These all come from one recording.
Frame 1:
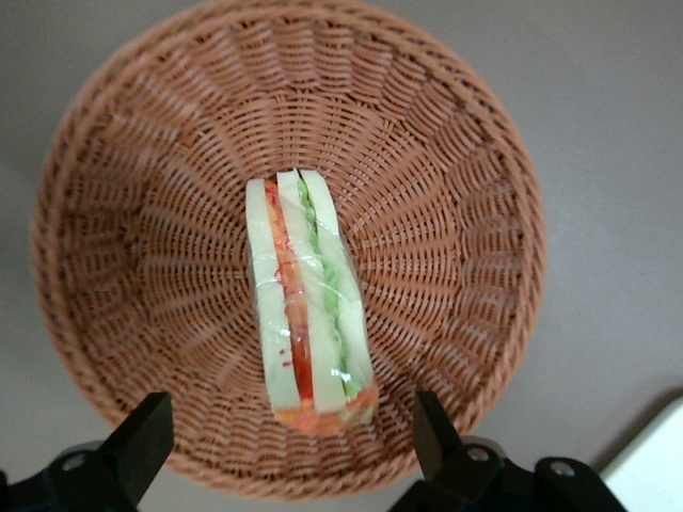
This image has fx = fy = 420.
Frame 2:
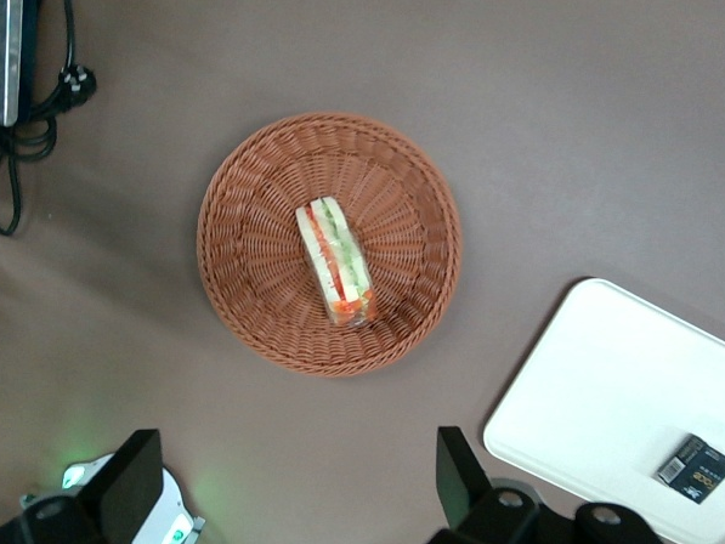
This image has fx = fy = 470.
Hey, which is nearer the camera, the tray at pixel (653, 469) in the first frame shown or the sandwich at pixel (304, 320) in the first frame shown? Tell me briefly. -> Looks like the sandwich.
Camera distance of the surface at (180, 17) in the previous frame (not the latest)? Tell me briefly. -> 21.5 cm from the camera.
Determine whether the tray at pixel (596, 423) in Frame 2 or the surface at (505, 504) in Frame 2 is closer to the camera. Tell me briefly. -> Closer: the surface at (505, 504) in Frame 2
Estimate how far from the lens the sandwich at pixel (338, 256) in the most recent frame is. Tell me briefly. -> It's about 48.2 cm away.
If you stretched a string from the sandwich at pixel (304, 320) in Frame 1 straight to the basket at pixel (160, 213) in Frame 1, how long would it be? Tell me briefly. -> Somewhere around 14.8 cm.
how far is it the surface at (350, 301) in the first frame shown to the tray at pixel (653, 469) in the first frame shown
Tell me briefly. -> I'd say 29.7 cm.
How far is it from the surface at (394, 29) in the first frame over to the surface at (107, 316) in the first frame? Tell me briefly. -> Estimated: 24.2 cm.
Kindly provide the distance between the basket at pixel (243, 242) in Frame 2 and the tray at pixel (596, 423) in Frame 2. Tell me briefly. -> Estimated: 50.6 cm.
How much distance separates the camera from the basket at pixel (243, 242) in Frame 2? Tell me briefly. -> That's 56.7 cm.
